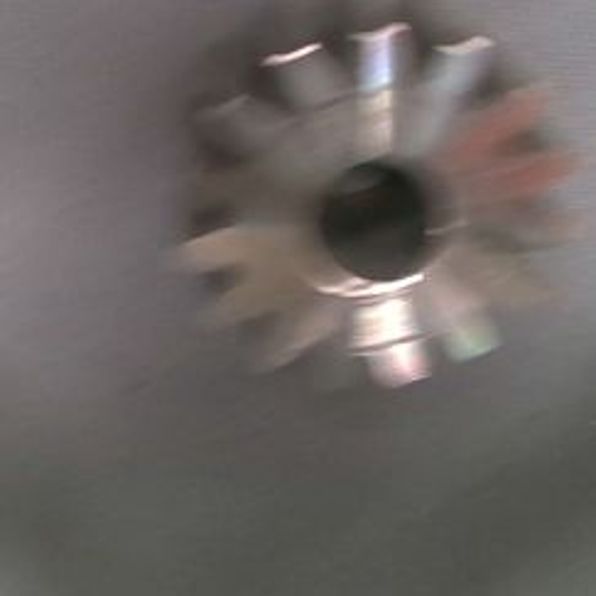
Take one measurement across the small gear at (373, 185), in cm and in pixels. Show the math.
Actual size ≈ 4.4 cm
Endpoints: (201, 166), (552, 205)
Apparent size = sqrt((552 - 201)^2 + (205 - 166)^2) = 353 px
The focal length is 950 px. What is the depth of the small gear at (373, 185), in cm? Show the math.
Distance = focal length * actual size / apparent size = 950 * 4.4 / 353 = 11.8 cm
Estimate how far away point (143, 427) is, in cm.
13.2
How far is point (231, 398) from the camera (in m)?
0.130
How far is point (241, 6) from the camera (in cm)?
11.0
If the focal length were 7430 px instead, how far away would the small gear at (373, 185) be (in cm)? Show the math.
Distance = focal length * actual size / apparent size = 7430 * 4.4 / 353 = 92.6 cm
